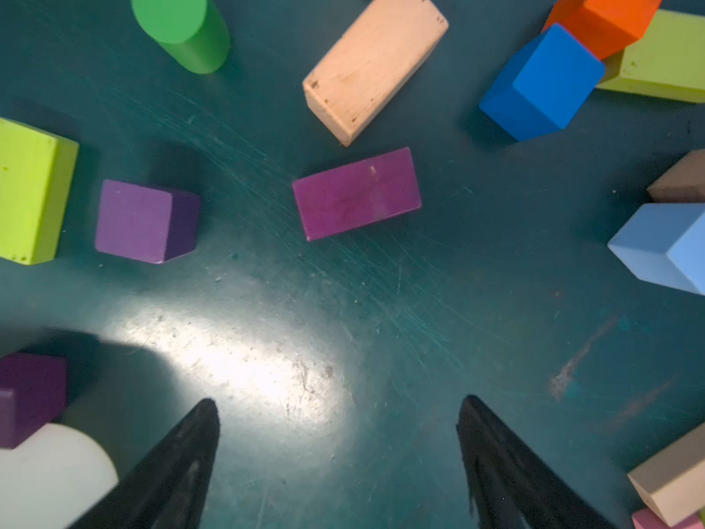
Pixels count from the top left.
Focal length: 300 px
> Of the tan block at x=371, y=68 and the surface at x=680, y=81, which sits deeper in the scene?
The surface at x=680, y=81.
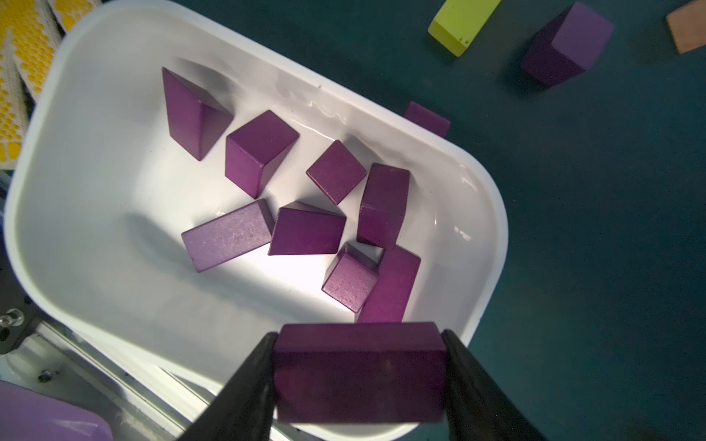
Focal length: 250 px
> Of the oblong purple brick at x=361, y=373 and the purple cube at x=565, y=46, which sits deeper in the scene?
The purple cube.
